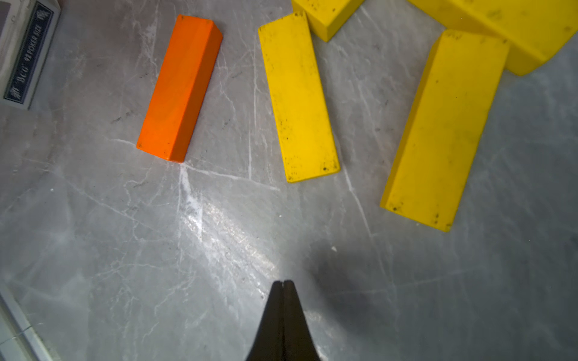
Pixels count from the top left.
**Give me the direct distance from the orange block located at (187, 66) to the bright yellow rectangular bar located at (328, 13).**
92 millimetres.

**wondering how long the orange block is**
89 millimetres.

